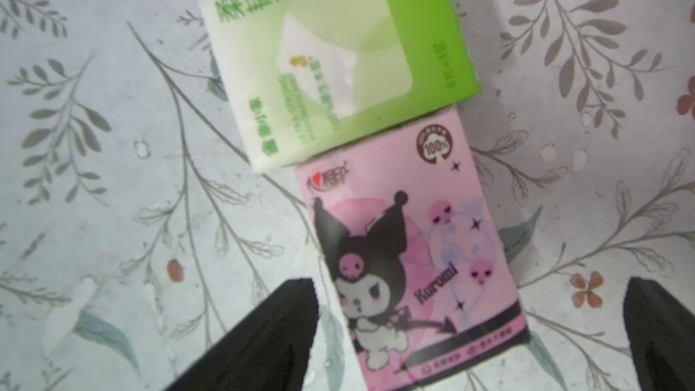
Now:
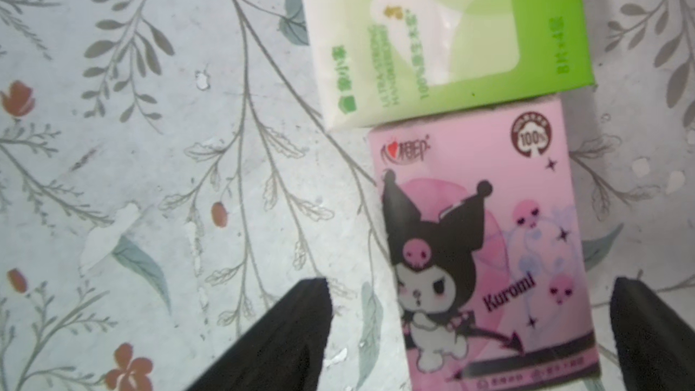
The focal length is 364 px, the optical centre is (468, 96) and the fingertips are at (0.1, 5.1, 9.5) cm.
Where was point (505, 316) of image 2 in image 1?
[436, 305]
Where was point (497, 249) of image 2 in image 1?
[420, 248]
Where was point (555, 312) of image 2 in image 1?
[479, 292]
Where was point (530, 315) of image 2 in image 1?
[457, 300]
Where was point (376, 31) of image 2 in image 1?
[286, 79]
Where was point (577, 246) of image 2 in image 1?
[491, 231]
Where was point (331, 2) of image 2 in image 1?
[243, 62]
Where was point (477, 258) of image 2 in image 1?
[404, 259]
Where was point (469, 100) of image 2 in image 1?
[376, 124]
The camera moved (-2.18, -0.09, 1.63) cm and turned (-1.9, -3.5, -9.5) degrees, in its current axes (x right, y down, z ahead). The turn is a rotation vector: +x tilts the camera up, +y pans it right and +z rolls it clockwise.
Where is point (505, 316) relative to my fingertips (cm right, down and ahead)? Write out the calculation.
Same point in image 1: (436, 305)
Lens distortion: small
Without the rotation = (436, 305) rotated by (1.9, 3.5, 9.5) degrees = (426, 282)
Disparity in x = 426 - 505 = -79 px
Pixels from centre = 426 - 468 = -42 px
Depth = (focal length * move right - pixels from centre * move ahead) / disparity = (364 * (-2.18) - (-42) * 1.63) / (-79) = (-793.52 - (-68.46)) / (-79) = -725.06 / (-79) = 9.2 cm
Right of the camera: about 0.9 cm
Down from the camera: about 5.2 cm
Offset = (right, down, depth) - fingertips = (0.9, 5.2, 9.2) - (0.1, 5.1, 9.5) = (0.8, 0.1, -0.3) cm
Would closing now pinch that exact spot? yes
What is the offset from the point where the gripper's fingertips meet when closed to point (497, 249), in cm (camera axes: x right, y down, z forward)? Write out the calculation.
Same point in image 1: (420, 248)
Lens distortion: small
Without the rotation = (420, 248) rotated by (1.9, 3.5, 9.5) degrees = (420, 225)
Disparity in x = 420 - 497 = -77 px
Pixels from centre = 420 - 468 = -48 px
Depth = (focal length * move right - pixels from centre * move ahead) / disparity = (364 * (-2.18) - (-48) * 1.63) / (-77) = (-793.52 - (-78.24)) / (-77) = -715.28 / (-77) = 9.3 cm
Right of the camera: about 0.7 cm
Down from the camera: about 3.6 cm
Offset = (right, down, depth) - fingertips = (0.7, 3.6, 9.3) - (0.1, 5.1, 9.5) = (0.6, -1.5, -0.2) cm
Would closing now pinch that exact spot? maybe
